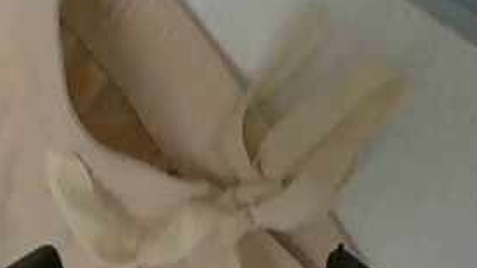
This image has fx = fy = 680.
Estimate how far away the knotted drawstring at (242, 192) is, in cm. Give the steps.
Actual size ≈ 10.7 cm
Endpoints: (100, 262), (375, 127)
Apparent size = √((375 − 100)² + (262 − 127)²) = 306 px
Distance = focal length × actual size ÷ apparent size = 680 × 10.7 ÷ 306 = 23.8 cm
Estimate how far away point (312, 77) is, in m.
0.247
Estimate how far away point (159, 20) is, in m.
0.240
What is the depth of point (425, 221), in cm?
26.4
